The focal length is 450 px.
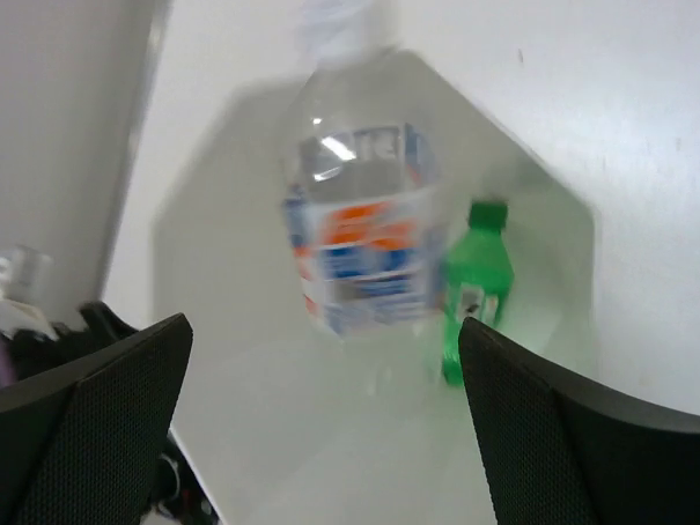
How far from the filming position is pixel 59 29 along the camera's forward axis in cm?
61.9

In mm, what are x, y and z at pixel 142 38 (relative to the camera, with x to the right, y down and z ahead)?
(-312, -338, 679)

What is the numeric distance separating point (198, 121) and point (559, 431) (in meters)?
0.627

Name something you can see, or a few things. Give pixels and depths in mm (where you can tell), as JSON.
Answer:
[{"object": "bin", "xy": [262, 451], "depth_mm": 248}, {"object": "green bottle", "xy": [474, 286]}]

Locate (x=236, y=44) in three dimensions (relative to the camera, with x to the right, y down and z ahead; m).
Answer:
(-0.144, -0.277, 0.576)

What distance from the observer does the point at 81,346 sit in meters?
0.347

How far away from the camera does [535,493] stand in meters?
0.090

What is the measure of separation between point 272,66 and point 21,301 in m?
0.374

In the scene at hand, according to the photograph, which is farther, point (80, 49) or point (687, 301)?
point (80, 49)

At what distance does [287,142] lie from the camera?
0.230m

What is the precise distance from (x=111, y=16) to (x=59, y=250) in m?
0.371

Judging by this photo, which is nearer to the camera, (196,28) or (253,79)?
(253,79)

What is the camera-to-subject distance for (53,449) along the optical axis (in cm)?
7.9

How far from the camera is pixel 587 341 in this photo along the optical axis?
1.266ft

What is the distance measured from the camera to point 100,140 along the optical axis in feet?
2.363

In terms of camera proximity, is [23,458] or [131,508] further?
[131,508]

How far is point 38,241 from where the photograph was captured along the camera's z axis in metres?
0.694

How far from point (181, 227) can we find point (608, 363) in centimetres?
35.2
